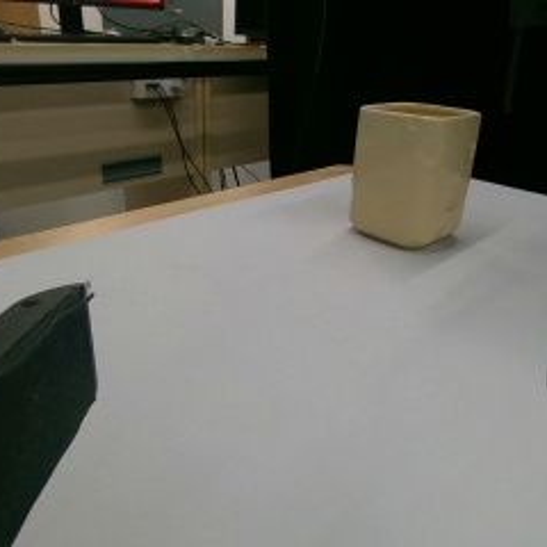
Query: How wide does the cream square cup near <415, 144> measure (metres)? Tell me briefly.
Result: Edge to edge, the cream square cup near <415, 144> spans 0.098 metres.
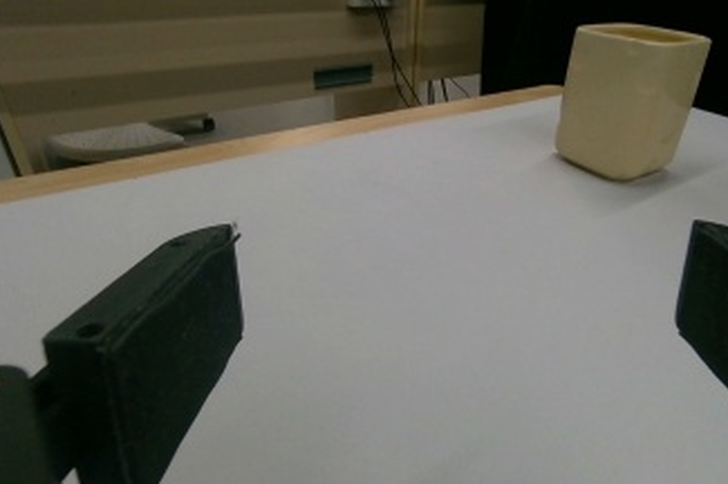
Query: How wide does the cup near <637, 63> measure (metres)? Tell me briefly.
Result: Edge to edge, the cup near <637, 63> spans 0.098 metres.
